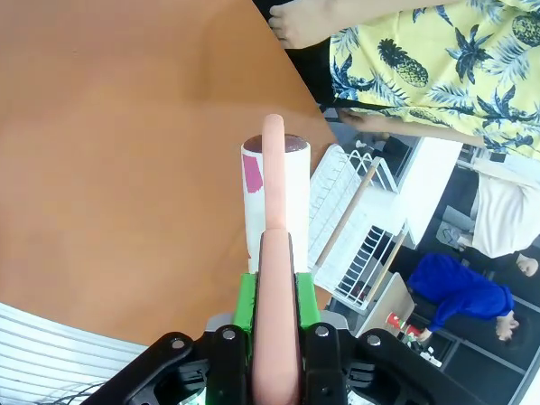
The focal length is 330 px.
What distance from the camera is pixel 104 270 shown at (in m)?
0.45

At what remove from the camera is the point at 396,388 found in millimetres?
85

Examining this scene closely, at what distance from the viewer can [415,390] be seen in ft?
0.25

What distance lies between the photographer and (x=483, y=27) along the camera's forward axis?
408 millimetres

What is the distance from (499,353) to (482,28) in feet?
14.47

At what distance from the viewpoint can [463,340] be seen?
3543 mm

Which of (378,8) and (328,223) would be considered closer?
(378,8)

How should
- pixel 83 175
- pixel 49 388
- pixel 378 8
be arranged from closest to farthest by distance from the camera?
pixel 83 175
pixel 378 8
pixel 49 388

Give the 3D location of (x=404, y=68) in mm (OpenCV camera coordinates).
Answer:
(244, -246, 531)

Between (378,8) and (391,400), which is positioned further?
(378,8)

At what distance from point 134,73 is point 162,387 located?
1.323 feet

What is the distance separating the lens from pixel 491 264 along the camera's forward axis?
3700 millimetres

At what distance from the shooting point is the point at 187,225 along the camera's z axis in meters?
0.54

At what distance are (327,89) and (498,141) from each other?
37.2cm

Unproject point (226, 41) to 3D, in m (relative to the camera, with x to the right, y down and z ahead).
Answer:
(-0.068, -0.250, 0.465)

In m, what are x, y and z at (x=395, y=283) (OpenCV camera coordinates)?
(0.761, 0.487, 1.842)

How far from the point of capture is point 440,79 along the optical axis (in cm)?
49.6

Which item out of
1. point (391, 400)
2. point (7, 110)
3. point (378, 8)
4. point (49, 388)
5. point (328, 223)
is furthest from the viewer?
point (328, 223)

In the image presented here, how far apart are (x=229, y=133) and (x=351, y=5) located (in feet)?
0.95

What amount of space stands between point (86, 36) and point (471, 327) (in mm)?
4713

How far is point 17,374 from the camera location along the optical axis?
1.444 ft

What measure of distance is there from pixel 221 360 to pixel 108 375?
0.73 m
